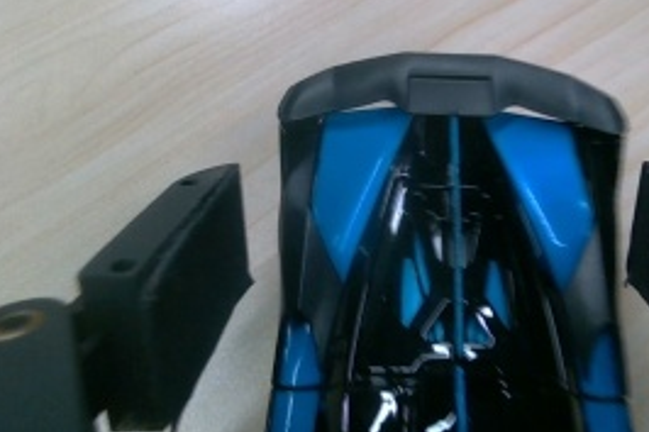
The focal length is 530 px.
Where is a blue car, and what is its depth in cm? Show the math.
Position in the image: (452, 352)
Edges: (281, 253), (616, 253)
Size in the image = 616 - 281 = 335 px
Real size: about 5.3 cm
Distance = focal length * real size / size in the image = 530 * 5.3 / 335 = 8.4 cm
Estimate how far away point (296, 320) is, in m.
0.08
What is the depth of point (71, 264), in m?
0.12
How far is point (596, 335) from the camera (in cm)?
7.8
